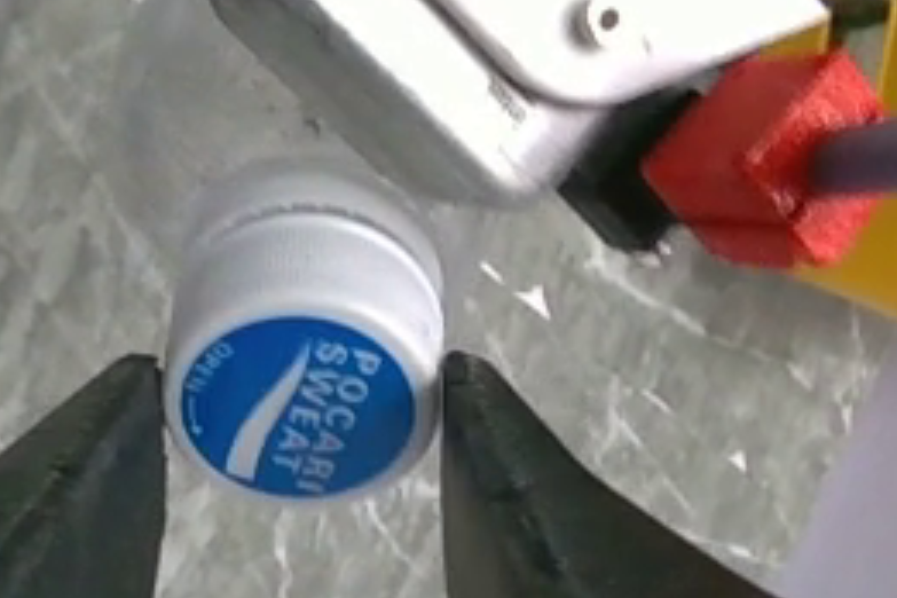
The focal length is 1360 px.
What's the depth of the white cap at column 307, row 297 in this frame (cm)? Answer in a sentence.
Seen from the camera, the white cap at column 307, row 297 lies at a depth of 13.6 centimeters.
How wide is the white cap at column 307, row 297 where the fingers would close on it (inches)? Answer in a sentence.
Width-wise, the white cap at column 307, row 297 comes in at 1.1 inches.
